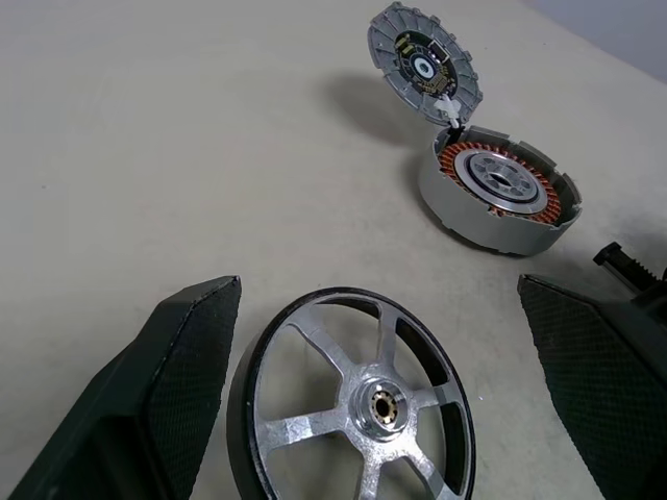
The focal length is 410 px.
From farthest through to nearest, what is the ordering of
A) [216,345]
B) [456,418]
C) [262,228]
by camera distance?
[262,228] > [456,418] > [216,345]

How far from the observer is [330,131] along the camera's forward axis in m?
0.232

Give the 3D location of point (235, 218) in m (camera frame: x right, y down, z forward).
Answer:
(-0.041, -0.015, 0.173)

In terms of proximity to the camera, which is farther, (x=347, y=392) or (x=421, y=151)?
(x=421, y=151)

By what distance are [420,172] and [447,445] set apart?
0.135 m

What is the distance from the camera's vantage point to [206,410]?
0.276ft

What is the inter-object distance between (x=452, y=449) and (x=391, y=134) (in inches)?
7.05

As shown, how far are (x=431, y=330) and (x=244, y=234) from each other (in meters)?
0.085

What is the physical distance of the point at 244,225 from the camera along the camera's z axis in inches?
6.76

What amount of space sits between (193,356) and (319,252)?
0.340ft

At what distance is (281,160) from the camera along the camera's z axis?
0.205 metres

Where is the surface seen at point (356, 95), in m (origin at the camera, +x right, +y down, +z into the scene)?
(0.016, -0.103, 0.264)

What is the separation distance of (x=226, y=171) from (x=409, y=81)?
0.106 m

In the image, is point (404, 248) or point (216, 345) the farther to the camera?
point (404, 248)

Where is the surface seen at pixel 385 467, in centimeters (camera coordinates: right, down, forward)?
(1.6, 6.3, 12.0)

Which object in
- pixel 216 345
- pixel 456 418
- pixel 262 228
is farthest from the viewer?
pixel 262 228

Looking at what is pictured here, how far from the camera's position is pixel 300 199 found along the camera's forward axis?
0.625 feet

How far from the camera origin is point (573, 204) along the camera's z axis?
20.6 cm

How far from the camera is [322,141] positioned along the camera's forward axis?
22.4 cm

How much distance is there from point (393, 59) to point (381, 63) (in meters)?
0.011

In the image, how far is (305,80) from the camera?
0.851 ft

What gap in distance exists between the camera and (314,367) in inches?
5.43

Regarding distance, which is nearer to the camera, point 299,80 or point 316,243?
point 316,243
